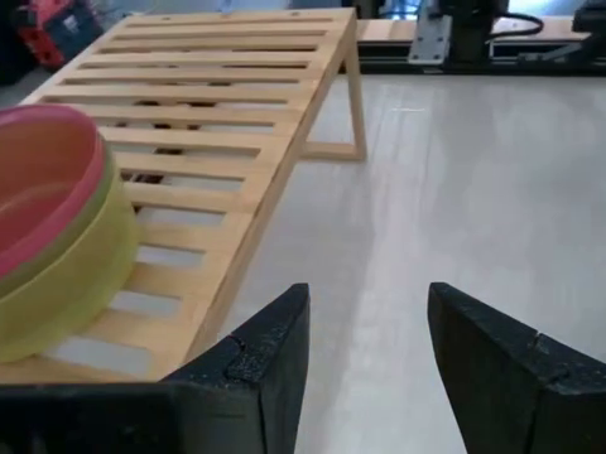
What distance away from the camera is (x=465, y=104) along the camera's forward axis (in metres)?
0.568

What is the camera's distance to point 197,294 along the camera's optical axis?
198 millimetres

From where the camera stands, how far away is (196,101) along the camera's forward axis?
1.090 ft

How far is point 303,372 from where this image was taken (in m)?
0.092

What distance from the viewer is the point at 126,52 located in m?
0.419

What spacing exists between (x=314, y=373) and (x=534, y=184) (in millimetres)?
320

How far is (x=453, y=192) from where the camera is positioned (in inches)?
18.05

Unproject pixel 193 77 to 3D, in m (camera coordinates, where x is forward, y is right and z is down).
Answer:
(0.353, -0.092, -0.126)

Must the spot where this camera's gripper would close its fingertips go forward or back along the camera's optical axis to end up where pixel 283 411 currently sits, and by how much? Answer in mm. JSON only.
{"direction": "back", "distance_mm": 35}

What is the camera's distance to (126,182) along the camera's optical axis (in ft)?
0.882

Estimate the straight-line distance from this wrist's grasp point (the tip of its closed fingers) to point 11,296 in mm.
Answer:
134

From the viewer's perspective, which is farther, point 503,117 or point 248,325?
point 503,117

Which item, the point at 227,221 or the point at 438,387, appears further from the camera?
the point at 438,387

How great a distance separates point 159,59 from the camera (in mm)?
383

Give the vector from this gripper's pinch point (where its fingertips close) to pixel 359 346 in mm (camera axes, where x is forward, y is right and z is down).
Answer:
(248, 32, 85)

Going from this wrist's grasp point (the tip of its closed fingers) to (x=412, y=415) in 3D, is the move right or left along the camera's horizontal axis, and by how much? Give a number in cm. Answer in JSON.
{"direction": "right", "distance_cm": 6.7}

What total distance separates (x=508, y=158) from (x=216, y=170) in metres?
0.376

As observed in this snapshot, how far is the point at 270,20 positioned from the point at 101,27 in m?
3.647

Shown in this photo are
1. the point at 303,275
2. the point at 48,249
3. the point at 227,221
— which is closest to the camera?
the point at 48,249

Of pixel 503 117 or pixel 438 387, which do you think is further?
pixel 503 117

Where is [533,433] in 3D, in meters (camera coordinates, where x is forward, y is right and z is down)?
(0.058, 0.035, 0.031)

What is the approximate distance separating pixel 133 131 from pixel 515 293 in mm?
349

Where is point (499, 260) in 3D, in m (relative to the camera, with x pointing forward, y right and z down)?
(0.387, 0.192, 0.033)

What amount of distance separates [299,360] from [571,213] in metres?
0.428

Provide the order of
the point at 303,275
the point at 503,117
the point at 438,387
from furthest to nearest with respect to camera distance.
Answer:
1. the point at 503,117
2. the point at 303,275
3. the point at 438,387

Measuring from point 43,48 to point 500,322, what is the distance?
3.809 meters

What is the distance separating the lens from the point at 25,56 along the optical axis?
10.595ft
